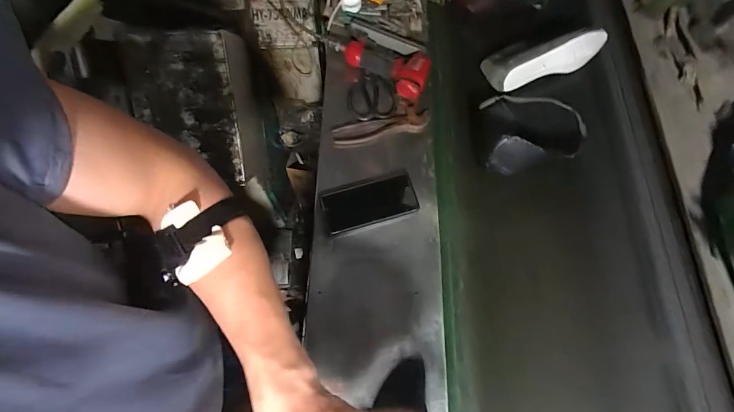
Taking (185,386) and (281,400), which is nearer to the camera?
(281,400)

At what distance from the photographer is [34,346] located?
201 millimetres

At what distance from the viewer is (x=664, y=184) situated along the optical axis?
2.525 feet

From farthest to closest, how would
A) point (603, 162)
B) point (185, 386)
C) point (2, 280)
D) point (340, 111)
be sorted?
1. point (603, 162)
2. point (340, 111)
3. point (185, 386)
4. point (2, 280)

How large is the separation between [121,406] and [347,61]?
2.440 ft

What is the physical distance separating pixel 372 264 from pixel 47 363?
473 millimetres

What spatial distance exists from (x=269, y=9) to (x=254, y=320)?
1.154 meters

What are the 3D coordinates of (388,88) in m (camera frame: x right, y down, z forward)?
(0.046, -0.252, 0.795)

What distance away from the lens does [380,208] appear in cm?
66.3

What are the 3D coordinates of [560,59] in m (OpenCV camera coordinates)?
(0.425, -0.321, 0.813)

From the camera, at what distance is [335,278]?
633mm

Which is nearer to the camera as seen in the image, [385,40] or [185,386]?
[185,386]

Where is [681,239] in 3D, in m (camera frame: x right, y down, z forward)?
(0.634, 0.068, 0.747)

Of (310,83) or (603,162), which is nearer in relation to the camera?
(603,162)

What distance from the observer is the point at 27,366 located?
0.199 meters

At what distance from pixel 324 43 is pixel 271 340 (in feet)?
2.363

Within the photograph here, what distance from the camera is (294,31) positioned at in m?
1.199

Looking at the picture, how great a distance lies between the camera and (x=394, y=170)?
0.691m

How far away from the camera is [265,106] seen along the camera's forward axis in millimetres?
1365

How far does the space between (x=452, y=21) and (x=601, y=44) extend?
403 mm

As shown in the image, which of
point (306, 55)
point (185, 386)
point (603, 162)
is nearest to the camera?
point (185, 386)

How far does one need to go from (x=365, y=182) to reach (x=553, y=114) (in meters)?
0.460

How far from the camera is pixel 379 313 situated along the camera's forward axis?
61.3 cm
